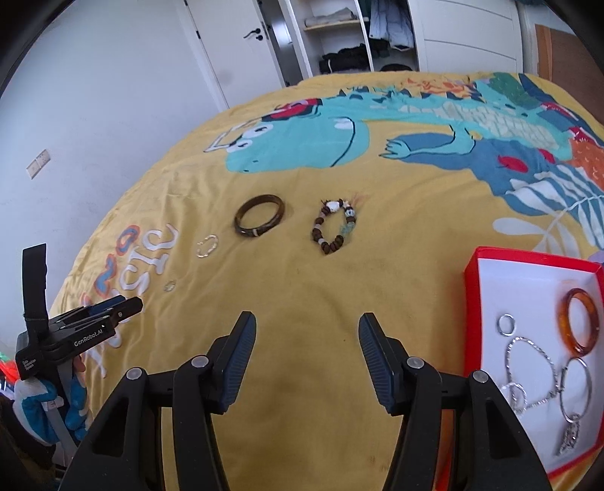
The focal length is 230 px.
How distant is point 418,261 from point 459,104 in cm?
55.0

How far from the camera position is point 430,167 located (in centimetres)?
28.8

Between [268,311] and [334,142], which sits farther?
[334,142]

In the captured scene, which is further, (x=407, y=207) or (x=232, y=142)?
(x=232, y=142)

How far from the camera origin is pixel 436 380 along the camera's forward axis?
0.203 ft

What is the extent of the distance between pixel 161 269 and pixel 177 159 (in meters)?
0.51

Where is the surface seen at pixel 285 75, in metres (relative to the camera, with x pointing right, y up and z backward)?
(-0.163, 1.378, -1.359)

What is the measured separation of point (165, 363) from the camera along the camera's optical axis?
205mm

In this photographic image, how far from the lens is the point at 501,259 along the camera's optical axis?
0.515ft

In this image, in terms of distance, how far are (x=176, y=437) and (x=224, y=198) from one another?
0.38 metres

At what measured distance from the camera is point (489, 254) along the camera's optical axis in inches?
6.24

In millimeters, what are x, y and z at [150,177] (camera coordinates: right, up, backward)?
(-546, 280, -639)

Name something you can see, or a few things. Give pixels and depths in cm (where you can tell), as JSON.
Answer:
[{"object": "beaded bracelet", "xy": [334, 225]}, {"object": "red tray", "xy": [470, 302], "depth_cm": 15.9}, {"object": "white door", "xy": [230, 41]}, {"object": "amber bangle", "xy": [580, 325]}]

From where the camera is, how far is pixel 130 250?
363 mm

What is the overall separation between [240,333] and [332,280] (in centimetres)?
14.7

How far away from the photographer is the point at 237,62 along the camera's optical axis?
1.35 m

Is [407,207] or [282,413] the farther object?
[407,207]

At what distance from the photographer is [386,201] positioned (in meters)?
0.27
